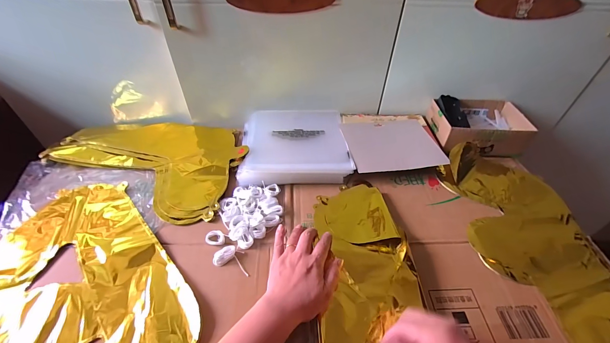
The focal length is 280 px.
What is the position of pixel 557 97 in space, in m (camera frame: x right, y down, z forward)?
(0.629, -0.184, 0.695)

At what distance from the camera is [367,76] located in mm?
693

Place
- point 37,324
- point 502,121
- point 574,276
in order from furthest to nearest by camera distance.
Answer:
point 502,121
point 574,276
point 37,324

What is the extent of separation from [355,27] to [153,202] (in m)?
0.58

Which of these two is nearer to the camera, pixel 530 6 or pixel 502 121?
pixel 530 6

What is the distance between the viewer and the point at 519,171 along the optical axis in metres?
0.59

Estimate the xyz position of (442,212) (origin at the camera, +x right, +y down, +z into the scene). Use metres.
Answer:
(0.251, 0.075, 0.508)

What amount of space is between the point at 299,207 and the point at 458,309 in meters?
0.29

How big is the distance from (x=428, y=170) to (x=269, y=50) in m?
0.48

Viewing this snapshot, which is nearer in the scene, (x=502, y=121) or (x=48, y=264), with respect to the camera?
(x=48, y=264)

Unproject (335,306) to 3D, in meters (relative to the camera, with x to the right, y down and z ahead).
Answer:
(0.042, 0.186, 0.384)

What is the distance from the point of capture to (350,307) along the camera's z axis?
0.38m

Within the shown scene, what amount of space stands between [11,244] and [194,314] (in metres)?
0.38

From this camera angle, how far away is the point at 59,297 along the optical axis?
1.286ft

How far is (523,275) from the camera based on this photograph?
421 millimetres

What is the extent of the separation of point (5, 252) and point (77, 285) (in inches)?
7.49

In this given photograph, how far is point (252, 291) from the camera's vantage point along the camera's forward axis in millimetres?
399

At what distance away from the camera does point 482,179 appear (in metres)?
0.57

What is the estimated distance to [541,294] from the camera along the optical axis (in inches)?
15.84

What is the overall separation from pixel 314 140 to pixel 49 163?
1.856 ft

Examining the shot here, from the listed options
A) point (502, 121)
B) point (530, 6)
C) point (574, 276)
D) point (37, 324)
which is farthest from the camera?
point (502, 121)

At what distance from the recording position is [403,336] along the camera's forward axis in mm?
290

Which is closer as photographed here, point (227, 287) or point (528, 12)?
point (227, 287)
